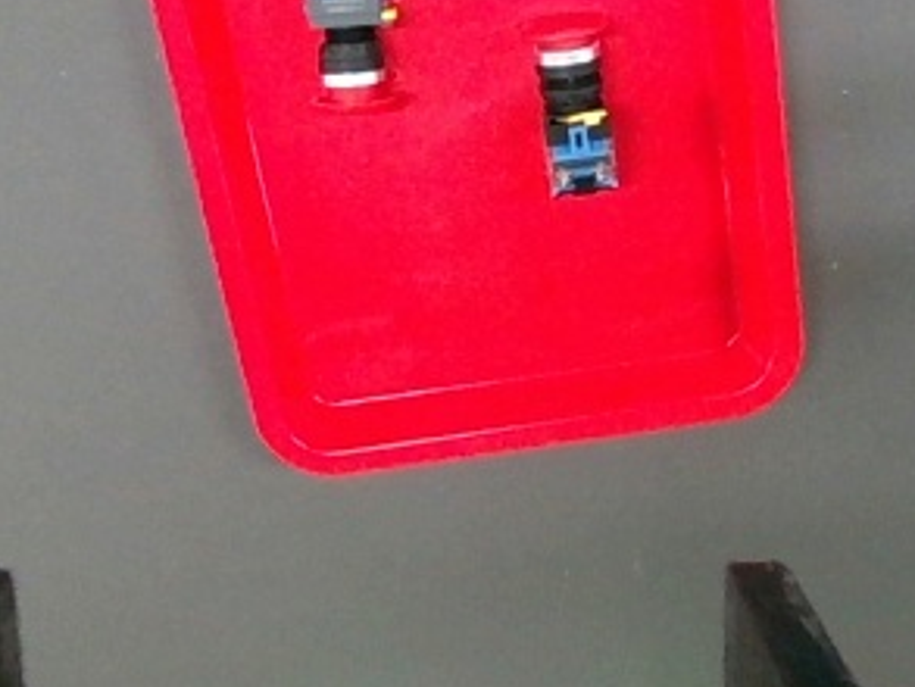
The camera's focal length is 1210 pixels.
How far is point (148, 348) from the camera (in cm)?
60.5
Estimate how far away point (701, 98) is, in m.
0.56
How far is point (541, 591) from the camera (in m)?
0.64
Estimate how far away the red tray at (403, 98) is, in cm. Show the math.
Actual size ≈ 27.2 cm
Edges: (185, 135), (777, 36)
Size in pixels = √((777 − 185)² + (135 − 36)²) = 600 px
Depth = focal length × actual size ÷ size in pixels = 1210 × 27.2 ÷ 600 = 54.9 cm
